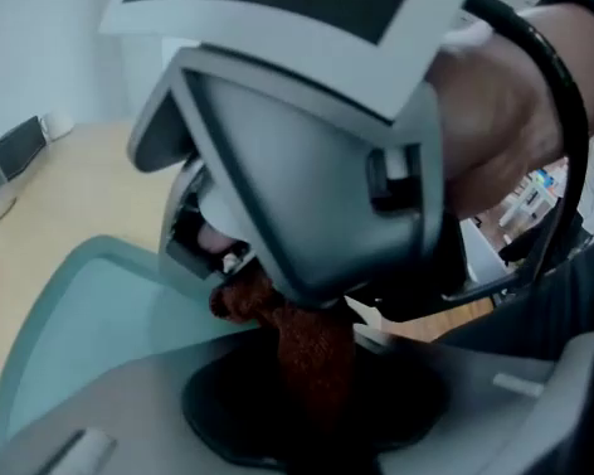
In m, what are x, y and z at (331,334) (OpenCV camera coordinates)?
(0.012, 0.034, 0.061)

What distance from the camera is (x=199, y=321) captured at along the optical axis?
0.108m

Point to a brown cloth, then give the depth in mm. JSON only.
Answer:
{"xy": [308, 344], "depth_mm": 61}

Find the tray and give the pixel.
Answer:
[86,318]

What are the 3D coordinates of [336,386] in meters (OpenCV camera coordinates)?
(0.012, 0.049, 0.052)

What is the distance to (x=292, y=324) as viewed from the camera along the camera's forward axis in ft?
0.217

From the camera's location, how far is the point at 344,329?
6.3 cm

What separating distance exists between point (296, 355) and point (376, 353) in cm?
2.7

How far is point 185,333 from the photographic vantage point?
4.02 inches

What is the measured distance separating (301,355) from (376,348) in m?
0.026

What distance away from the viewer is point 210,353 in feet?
0.175

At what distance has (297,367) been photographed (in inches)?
2.30

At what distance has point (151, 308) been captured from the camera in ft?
0.354

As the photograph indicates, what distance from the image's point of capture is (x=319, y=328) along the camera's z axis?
0.206 feet
